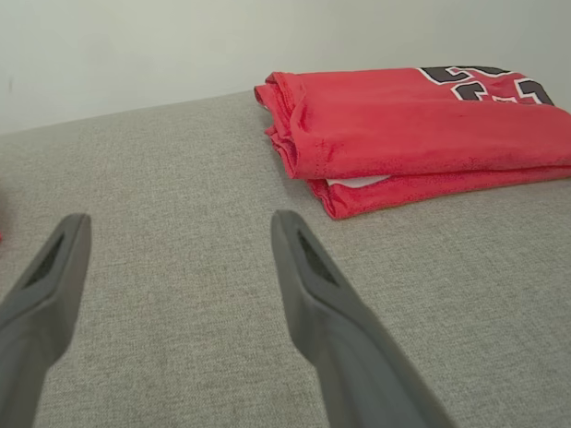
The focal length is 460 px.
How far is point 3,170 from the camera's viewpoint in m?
0.321

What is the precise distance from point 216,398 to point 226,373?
1.2cm

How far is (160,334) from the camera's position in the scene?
0.663 feet

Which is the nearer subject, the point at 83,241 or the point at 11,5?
the point at 83,241

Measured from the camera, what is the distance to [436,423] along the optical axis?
2.67 inches

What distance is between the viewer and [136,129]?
0.385 metres

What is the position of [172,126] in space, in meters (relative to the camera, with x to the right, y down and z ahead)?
(-0.098, -0.077, 0.383)

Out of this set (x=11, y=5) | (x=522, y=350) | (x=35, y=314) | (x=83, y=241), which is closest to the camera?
(x=35, y=314)

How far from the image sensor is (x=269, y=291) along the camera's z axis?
0.738 feet

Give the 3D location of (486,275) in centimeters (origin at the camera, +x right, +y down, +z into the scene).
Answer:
(9.6, 3.0, 24.1)

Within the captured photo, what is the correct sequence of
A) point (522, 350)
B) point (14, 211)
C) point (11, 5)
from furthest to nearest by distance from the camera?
point (11, 5)
point (14, 211)
point (522, 350)

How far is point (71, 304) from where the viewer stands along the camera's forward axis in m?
0.083

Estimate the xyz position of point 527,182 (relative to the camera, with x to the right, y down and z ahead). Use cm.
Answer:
(14.6, -2.0, 30.6)

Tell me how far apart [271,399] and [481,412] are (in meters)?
0.080

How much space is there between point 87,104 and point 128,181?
354 millimetres

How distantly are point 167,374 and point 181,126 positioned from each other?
24.5 cm

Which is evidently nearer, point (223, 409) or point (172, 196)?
point (223, 409)

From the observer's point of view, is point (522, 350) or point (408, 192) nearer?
point (522, 350)

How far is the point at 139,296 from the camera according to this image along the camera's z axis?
8.56 inches

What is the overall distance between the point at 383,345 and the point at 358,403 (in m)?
0.011

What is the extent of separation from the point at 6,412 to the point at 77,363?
0.474 feet

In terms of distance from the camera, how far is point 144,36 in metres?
0.567

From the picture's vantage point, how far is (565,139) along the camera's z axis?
31.2cm
